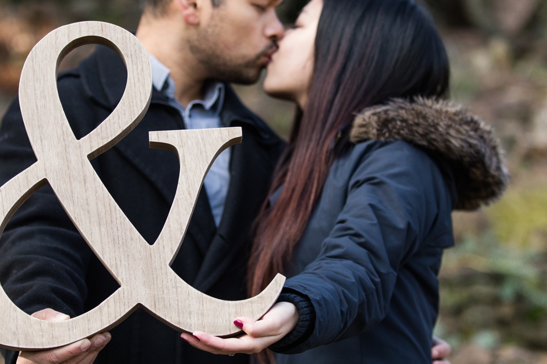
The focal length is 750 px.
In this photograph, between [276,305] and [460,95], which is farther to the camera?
[460,95]

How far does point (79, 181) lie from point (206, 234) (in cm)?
53

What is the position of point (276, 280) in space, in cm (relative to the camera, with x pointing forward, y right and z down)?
(125, 0, 16)

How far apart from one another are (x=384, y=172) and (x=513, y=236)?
13.7 feet

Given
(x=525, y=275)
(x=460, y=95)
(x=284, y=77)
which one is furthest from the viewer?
(x=460, y=95)

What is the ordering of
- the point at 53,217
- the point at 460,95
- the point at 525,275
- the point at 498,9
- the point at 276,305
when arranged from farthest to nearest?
the point at 498,9, the point at 460,95, the point at 525,275, the point at 53,217, the point at 276,305

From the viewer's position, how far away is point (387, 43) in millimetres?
1802

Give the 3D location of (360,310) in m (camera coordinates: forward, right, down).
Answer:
(1.38, 0.16, 0.23)

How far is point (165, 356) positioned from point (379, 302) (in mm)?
590

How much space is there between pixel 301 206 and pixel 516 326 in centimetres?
367

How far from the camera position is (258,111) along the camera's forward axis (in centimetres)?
655

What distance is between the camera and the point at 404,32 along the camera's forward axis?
1815mm

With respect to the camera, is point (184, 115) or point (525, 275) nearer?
point (184, 115)

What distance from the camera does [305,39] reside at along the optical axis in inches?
75.3

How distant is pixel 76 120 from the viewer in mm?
1779

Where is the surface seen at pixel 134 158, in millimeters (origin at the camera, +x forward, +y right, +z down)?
(1790, -336, -58)

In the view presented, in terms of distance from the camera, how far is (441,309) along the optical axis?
484 cm

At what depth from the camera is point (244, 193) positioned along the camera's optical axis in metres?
1.92

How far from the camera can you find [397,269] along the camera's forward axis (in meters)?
1.51

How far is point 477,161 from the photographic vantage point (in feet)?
5.78

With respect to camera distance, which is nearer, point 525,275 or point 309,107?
point 309,107

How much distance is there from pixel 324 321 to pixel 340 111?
2.12 feet

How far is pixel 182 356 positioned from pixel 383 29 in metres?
0.91
